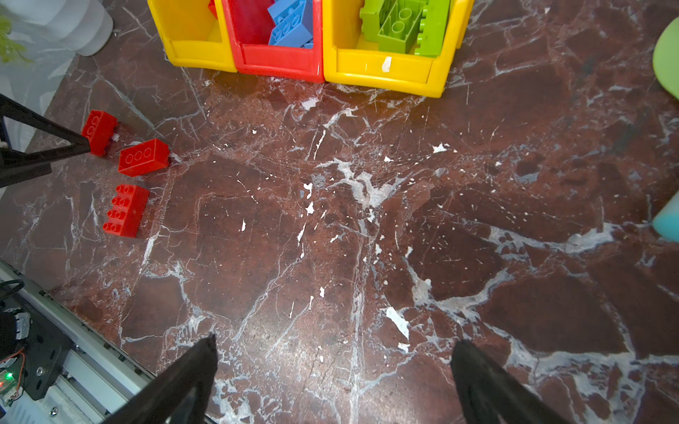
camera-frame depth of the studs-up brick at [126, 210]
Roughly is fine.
12in
